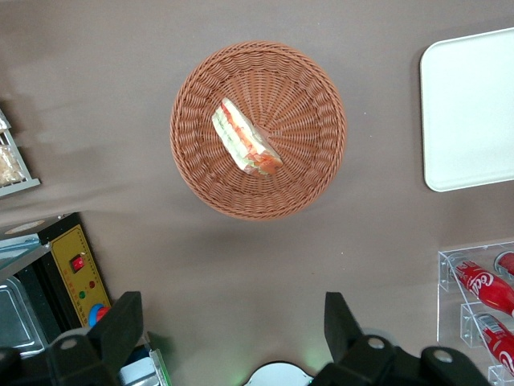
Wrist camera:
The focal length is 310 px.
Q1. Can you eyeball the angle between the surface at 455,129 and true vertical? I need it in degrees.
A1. 90 deg.

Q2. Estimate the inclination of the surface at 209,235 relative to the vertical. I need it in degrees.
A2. 90 deg.

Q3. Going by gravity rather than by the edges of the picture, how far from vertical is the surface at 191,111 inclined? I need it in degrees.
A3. 37 deg.

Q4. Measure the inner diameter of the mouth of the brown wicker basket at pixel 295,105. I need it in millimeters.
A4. 275 mm.

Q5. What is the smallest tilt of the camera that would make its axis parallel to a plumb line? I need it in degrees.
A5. 14 deg.

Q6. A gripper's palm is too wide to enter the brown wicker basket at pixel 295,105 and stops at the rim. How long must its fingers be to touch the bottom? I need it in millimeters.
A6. 51 mm.

